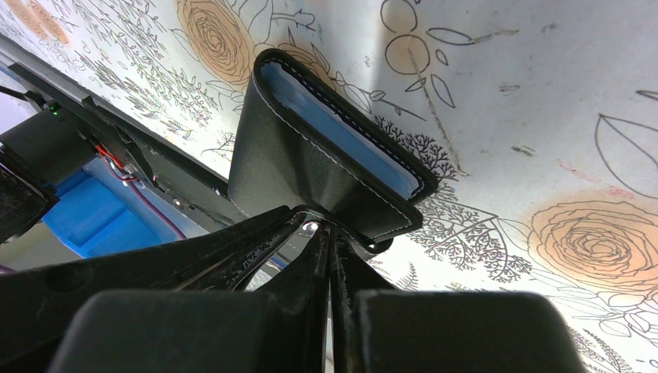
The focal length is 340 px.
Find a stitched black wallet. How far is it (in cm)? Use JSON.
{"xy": [318, 161], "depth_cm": 11.8}
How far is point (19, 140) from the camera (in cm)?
30.7
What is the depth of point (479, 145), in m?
0.094
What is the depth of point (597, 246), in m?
0.095
